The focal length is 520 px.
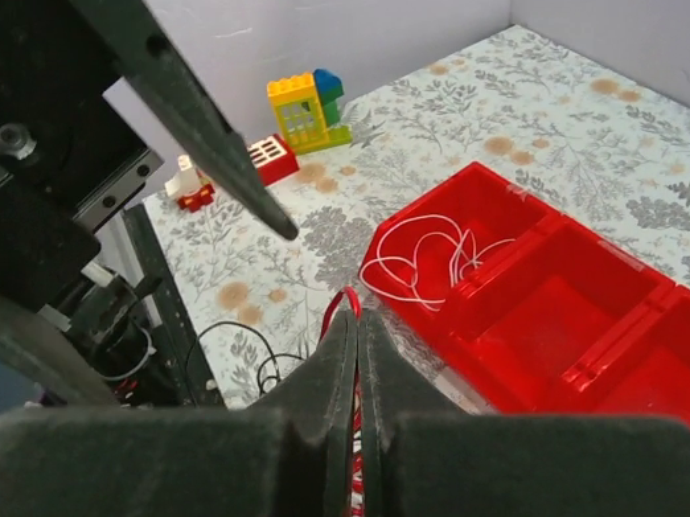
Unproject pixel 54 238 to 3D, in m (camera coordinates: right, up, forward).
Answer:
(-0.117, 0.008, 0.212)

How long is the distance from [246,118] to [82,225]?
661 mm

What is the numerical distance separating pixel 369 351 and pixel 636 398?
43.7cm

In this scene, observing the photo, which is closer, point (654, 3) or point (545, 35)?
point (654, 3)

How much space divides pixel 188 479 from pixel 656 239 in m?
0.633

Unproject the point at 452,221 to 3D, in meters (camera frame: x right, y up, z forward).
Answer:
(0.117, 0.040, 0.561)

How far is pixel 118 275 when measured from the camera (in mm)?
497

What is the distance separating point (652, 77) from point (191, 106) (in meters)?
0.753

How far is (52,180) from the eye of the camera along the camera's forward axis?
0.209 metres

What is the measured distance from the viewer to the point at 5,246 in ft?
0.658

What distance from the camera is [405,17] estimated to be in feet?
2.784

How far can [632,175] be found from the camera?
62.4 centimetres

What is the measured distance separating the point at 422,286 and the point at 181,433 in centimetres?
54.5

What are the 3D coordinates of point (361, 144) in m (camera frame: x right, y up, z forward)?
(0.025, 0.167, 0.761)

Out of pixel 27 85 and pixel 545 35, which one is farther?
pixel 545 35

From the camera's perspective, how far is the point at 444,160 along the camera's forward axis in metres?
0.706

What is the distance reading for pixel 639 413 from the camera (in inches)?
17.37

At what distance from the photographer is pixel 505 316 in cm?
52.7

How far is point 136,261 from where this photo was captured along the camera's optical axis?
27.44 inches

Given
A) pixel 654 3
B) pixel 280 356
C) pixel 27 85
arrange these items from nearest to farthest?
pixel 27 85 → pixel 280 356 → pixel 654 3

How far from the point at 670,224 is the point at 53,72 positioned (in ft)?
1.981

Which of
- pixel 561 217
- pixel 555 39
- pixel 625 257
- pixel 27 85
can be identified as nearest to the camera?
pixel 27 85
